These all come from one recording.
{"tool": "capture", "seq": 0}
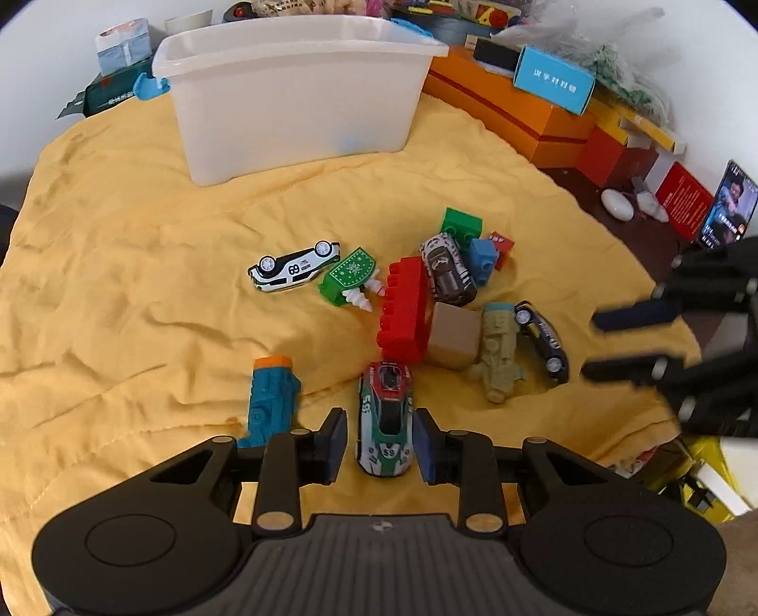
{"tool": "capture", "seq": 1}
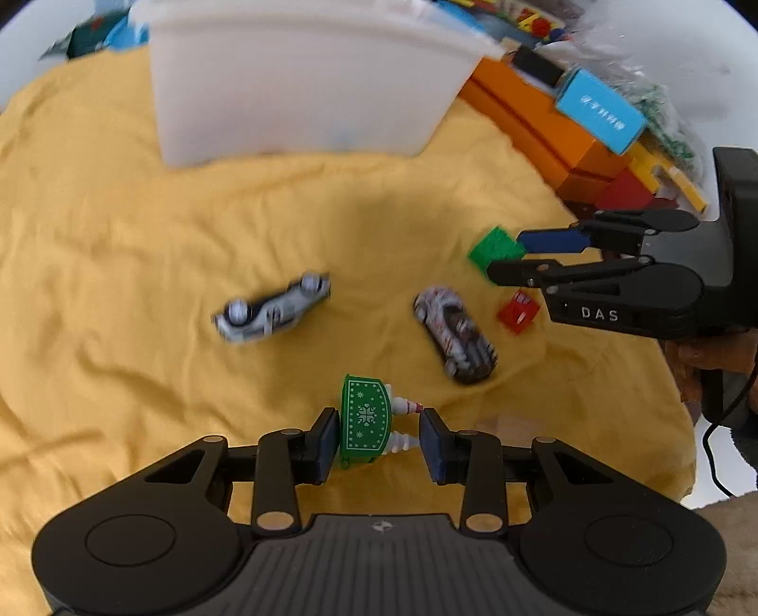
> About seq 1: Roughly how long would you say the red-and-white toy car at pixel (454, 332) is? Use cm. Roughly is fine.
Around 6 cm, longest side.
